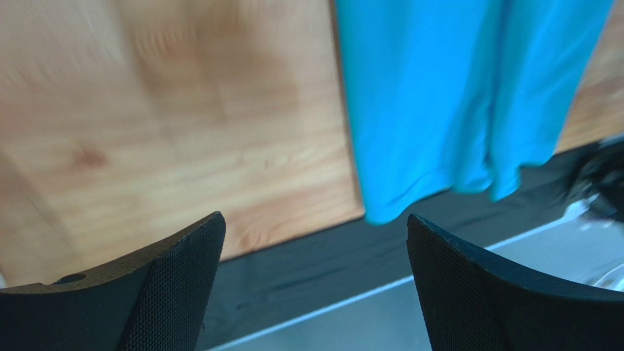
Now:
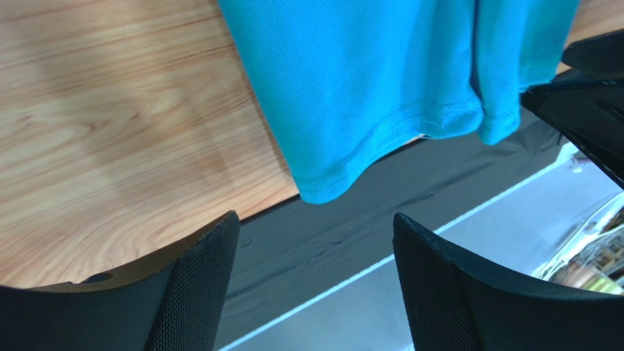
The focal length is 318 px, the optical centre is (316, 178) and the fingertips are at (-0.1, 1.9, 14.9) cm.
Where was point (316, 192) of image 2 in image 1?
[377, 216]
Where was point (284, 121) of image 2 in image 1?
[366, 171]
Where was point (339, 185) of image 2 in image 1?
[392, 212]
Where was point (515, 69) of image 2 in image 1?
[514, 156]
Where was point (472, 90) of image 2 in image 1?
[486, 164]
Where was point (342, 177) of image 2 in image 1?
[395, 208]
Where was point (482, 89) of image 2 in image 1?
[494, 163]
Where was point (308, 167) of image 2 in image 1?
[374, 200]
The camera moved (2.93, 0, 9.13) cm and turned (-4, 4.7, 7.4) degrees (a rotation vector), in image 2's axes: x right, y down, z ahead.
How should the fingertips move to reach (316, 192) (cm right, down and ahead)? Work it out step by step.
In image 1: (377, 216)
Lens distortion: small
Without the rotation = (377, 216) rotated by (4, -4.7, -7.4) degrees = (353, 187)
Disparity in x = 353 - 316 = 37 px
Pixels from centre = 353 - 316 = 37 px
Depth = (focal length * move right - pixels from centre * move ahead) / disparity = (318 * 2.93 - 37 * 9.13) / 37 = (931.74 - 337.81) / 37 = 593.93 / 37 = 16.1 cm
Right of the camera = (x - centre x) * depth / focal length = (316 - 316) * 16.1 / 318 = 0.0 cm
Down from the camera = (y - centre y) * depth / focal length = (192 - 178) * 16.1 / 318 = 0.7 cm
Offset = (right, down, depth) - fingertips = (0.0, 0.7, 16.1) - (-0.1, 1.9, 14.9) = (0.1, -1.2, 1.2) cm
Between the fingers? no
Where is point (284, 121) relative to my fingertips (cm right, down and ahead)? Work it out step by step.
In image 1: (366, 171)
Lens distortion: small
Without the rotation = (366, 171) rotated by (4, -4.7, -7.4) degrees = (337, 144)
Disparity in x = 337 - 284 = 53 px
Pixels from centre = 337 - 316 = 21 px
Depth = (focal length * move right - pixels from centre * move ahead) / disparity = (318 * 2.93 - 21 * 9.13) / 53 = (931.74 - 191.73) / 53 = 740.01 / 53 = 14.0 cm
Right of the camera = (x - centre x) * depth / focal length = (284 - 316) * 14.0 / 318 = -1.4 cm
Down from the camera = (y - centre y) * depth / focal length = (121 - 178) * 14.0 / 318 = -2.5 cm
Offset = (right, down, depth) - fingertips = (-1.4, -2.5, 14.0) - (-0.1, 1.9, 14.9) = (-1.3, -4.4, -0.9) cm
Between the fingers? no
